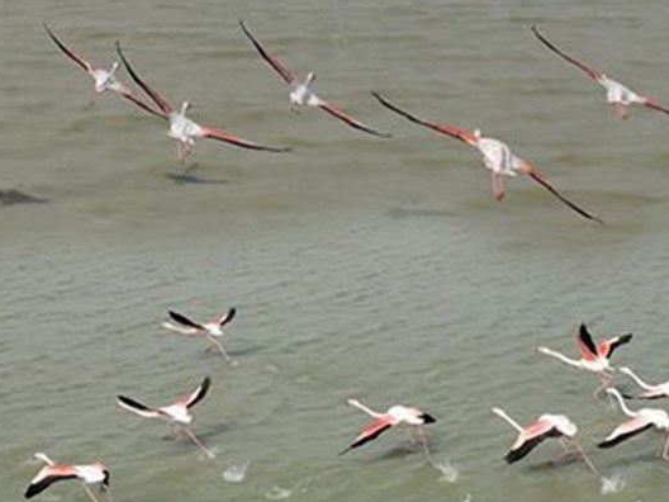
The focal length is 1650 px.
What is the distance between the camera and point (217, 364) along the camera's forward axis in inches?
543

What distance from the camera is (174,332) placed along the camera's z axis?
1476 centimetres

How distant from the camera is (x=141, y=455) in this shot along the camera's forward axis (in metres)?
11.8

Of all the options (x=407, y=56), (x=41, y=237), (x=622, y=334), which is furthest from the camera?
(x=407, y=56)

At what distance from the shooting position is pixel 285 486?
1127 centimetres

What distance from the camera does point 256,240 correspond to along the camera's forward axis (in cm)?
1836

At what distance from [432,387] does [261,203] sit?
7232mm

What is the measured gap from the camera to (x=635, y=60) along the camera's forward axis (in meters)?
30.5

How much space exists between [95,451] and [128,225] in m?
7.40

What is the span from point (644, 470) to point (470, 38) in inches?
895

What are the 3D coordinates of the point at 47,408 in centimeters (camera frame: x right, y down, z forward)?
(-225, 123, 1287)

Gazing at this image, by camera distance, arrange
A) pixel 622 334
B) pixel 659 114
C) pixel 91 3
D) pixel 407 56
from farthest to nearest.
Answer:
pixel 91 3 > pixel 407 56 > pixel 659 114 > pixel 622 334

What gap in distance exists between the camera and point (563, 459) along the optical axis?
11.6 m

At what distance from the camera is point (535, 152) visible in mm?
22799

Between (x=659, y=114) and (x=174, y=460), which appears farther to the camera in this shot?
(x=659, y=114)

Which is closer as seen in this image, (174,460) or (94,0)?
(174,460)

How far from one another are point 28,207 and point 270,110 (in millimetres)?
6662

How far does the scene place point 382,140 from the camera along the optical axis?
23485 mm

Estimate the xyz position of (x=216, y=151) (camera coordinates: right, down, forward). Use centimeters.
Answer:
(-166, -140, 2309)

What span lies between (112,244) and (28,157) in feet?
16.2

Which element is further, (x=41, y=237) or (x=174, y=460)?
(x=41, y=237)

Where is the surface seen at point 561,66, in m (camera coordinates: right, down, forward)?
(4.10, -3.33, 29.82)

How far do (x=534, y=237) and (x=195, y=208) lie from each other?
13.8ft
